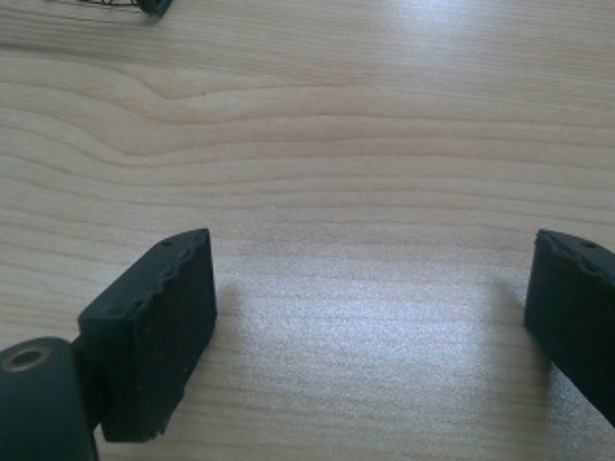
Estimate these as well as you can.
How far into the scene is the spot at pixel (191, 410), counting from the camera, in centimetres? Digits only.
10.0
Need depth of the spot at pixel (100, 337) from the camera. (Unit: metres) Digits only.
0.063
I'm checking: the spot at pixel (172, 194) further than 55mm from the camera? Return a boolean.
true
